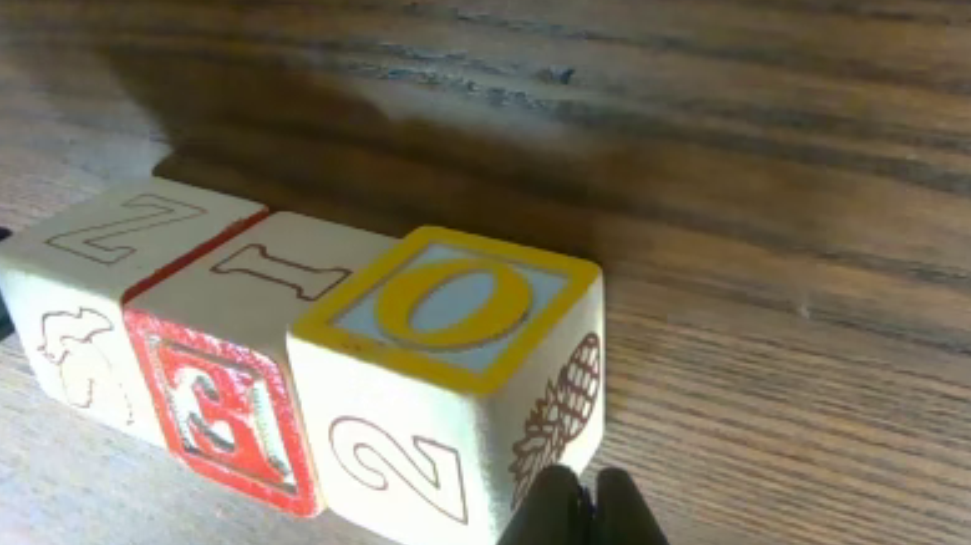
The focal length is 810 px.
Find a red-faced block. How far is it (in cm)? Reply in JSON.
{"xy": [207, 322], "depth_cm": 10.6}
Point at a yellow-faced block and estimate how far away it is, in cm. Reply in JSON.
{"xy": [446, 352], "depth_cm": 9.3}
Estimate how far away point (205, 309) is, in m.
0.108
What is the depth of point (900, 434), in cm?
10.1
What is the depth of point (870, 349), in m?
0.097
